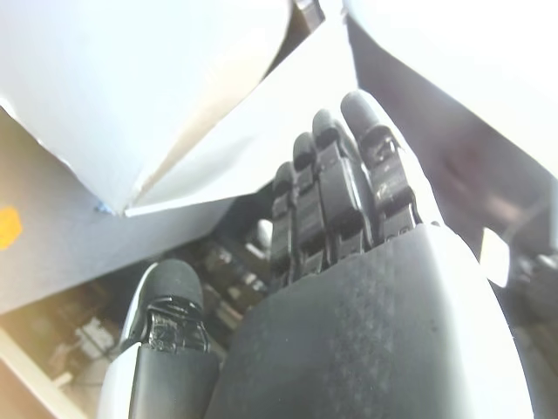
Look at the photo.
Check whether the distance from the camera to the surface at <56, 130> exceeds 2.5 inches. Return a boolean.
true
The surface at <458, 86> further away than the surface at <113, 58>? Return a boolean.
true
Of the surface at <79, 103> and the surface at <24, 247>, which lies nearer to the camera?
I'd say the surface at <79, 103>.
What depth would a depth sensor at the camera report for the surface at <132, 94>? In inches, please.
Somewhere near 5.2 inches.
